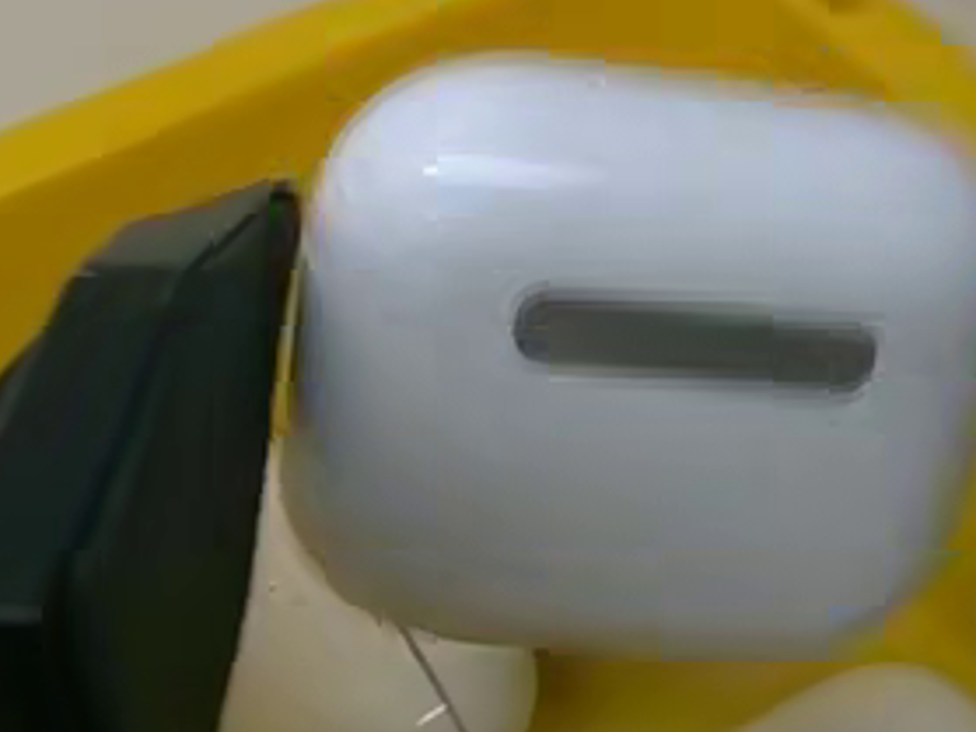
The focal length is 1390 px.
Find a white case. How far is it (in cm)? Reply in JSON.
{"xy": [638, 351], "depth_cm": 9.0}
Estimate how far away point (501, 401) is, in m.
0.090
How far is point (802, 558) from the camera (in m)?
0.093
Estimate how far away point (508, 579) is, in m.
0.094
